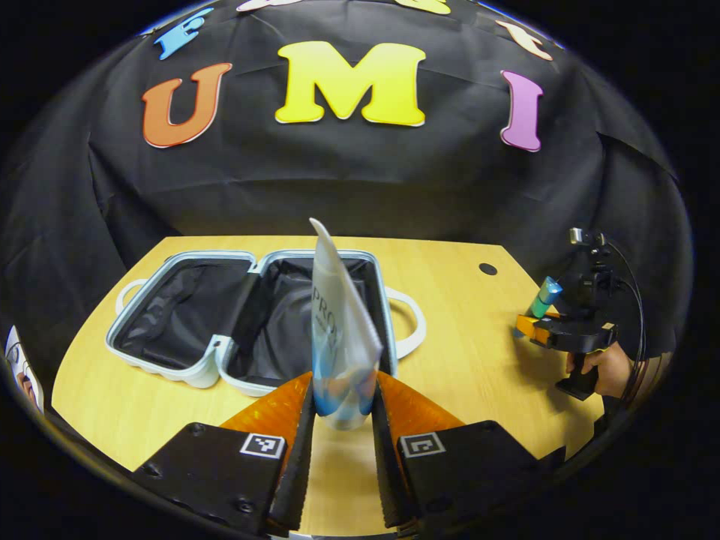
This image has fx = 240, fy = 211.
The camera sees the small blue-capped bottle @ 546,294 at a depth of 317 mm.
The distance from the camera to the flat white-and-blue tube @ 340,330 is 80 mm.
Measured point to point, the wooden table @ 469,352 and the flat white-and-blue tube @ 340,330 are 366 mm apart.
